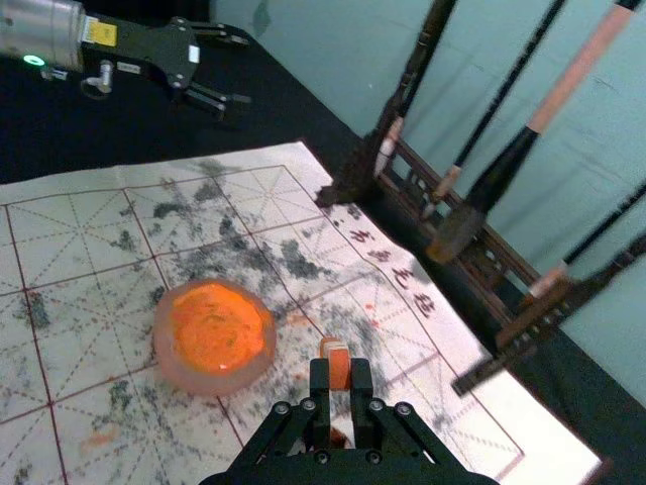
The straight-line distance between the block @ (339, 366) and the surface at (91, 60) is 34.9 centimetres.
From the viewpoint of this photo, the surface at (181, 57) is 36.4 centimetres away.
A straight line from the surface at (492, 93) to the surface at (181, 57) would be 32.9 centimetres long.
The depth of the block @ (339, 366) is 15.5 centimetres.
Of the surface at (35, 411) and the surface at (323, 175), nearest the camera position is the surface at (35, 411).
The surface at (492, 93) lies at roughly 44.1 centimetres from the camera.
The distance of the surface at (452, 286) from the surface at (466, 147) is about 15.9 centimetres.
